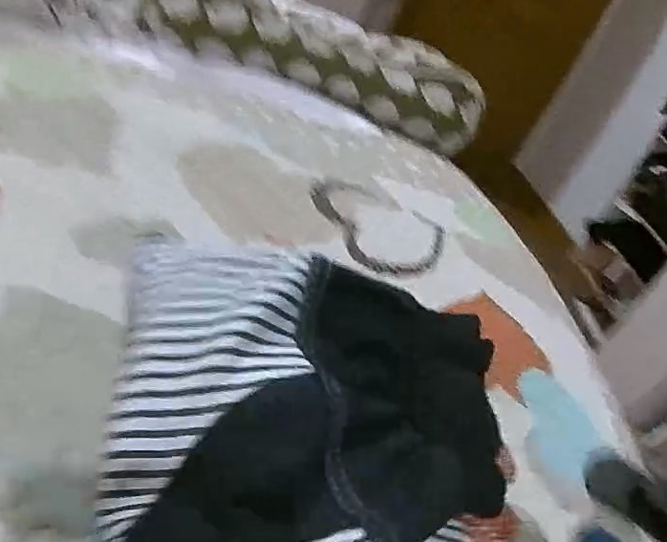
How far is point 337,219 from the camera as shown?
43.3cm

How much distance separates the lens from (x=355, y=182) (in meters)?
0.51

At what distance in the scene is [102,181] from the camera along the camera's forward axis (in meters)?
0.34

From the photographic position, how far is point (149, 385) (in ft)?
0.61

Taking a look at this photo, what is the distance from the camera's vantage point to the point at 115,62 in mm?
520

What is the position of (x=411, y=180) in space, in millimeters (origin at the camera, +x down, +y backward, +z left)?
(-93, -593, -81)

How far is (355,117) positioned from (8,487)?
22.93 inches

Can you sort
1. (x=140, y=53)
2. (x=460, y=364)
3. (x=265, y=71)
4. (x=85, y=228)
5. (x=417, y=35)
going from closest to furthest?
(x=460, y=364)
(x=85, y=228)
(x=140, y=53)
(x=265, y=71)
(x=417, y=35)

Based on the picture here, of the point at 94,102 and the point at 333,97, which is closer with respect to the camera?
the point at 94,102

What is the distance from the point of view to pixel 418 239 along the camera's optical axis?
1.520 feet

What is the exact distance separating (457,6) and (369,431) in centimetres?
283.1

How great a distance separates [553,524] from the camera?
0.30 meters

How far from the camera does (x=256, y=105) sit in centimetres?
57.7

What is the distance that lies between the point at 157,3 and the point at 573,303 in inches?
84.32

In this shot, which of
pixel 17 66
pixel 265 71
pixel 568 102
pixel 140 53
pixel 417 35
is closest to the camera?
pixel 17 66

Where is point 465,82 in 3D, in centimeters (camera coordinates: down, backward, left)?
(-23.8, -70.4, -17.5)

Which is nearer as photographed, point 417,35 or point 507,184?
point 417,35

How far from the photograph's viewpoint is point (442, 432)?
216mm

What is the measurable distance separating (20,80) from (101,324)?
0.26m

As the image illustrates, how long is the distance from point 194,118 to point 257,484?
0.37 meters

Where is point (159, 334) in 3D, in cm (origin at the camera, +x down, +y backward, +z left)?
(2.2, -19.9, 6.1)

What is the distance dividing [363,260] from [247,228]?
8.6 cm

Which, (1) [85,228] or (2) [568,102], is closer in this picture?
(1) [85,228]
